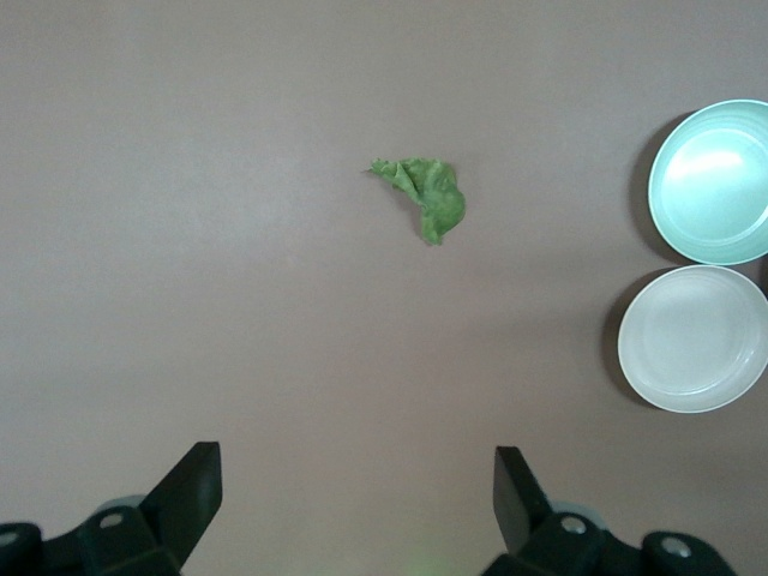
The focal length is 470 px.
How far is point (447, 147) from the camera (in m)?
0.59
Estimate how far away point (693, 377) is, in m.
0.62
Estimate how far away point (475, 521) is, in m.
0.67
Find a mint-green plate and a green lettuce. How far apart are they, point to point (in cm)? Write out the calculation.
Mint-green plate: at (708, 185), depth ~ 58.3 cm
Green lettuce: at (427, 180), depth ~ 56.6 cm
Offset across the image ~ 35.7 cm
Depth offset = 58.3 - 56.6 = 1.7 cm
Total distance = sqrt(offset across the image**2 + depth offset**2) = sqrt(35.7**2 + 1.7**2) = 35.7 cm
